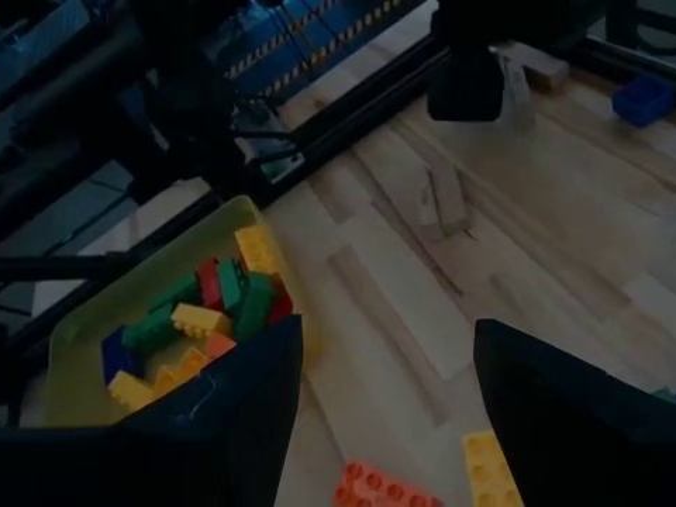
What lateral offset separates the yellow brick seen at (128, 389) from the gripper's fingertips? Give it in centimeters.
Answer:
Left: 21.8 cm
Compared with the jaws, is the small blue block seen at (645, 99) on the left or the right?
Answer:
Right
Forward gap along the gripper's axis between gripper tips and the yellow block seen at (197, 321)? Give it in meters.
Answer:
0.288 m
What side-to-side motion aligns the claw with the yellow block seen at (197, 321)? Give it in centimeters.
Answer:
Left: 15.7 cm
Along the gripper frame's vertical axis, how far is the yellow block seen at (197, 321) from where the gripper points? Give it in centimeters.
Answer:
Down: 15.5 cm
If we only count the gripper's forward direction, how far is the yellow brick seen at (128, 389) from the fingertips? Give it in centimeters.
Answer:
25.6 cm
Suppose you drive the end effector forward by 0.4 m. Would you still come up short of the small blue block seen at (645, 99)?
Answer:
No
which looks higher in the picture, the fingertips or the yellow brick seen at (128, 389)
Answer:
The fingertips
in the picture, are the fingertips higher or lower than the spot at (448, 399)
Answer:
Higher
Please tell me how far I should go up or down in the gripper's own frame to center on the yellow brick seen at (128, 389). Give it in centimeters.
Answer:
Down: 20.9 cm
